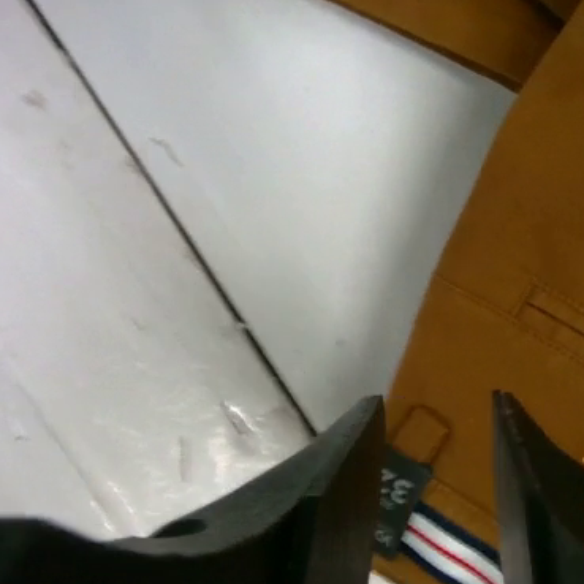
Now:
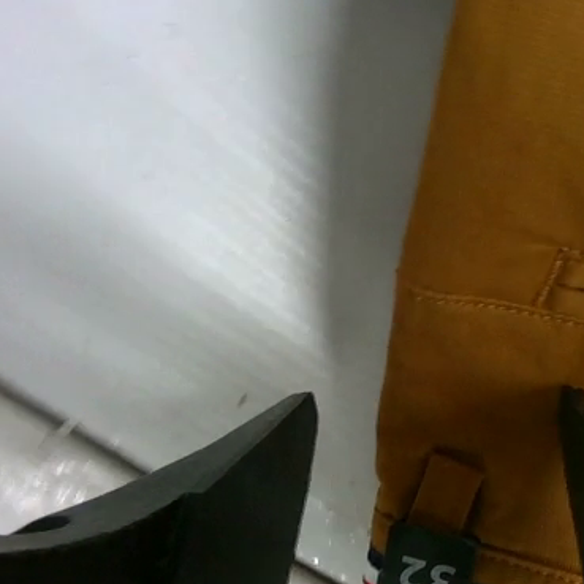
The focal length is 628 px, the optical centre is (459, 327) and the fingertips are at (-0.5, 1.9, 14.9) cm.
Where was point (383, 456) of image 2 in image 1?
[391, 396]
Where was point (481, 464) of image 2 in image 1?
[448, 422]
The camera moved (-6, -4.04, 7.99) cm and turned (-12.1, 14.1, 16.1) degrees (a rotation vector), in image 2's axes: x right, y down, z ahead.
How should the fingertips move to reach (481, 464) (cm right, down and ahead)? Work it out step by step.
Same point in image 1: (448, 422)
Lens distortion: small
With the camera's turn undone = (448, 422) rotated by (12.1, -14.1, -16.1) degrees = (301, 312)
Parallax in x = 301 - 481 = -180 px
Pixels from centre = 301 - 459 = -158 px
Depth = (focal length * move right - pixels from centre * move ahead) / parallax = (628 * (-6) - (-158) * 7.99) / (-180) = (-3768 - (-1262.42)) / (-180) = -2505.58 / (-180) = 13.9 cm
Right of the camera = (x - centre x) * depth / focal length = (481 - 459) * 13.9 / 628 = 0.5 cm
Down from the camera = (y - centre y) * depth / focal length = (464 - 327) * 13.9 / 628 = 3.0 cm
From the fingertips = (right, down, depth) - fingertips = (0.5, 3.0, 13.9) - (-0.5, 1.9, 14.9) = (1.0, 1.1, -1.0) cm
If I closed now, would that point be between the fingertips? yes
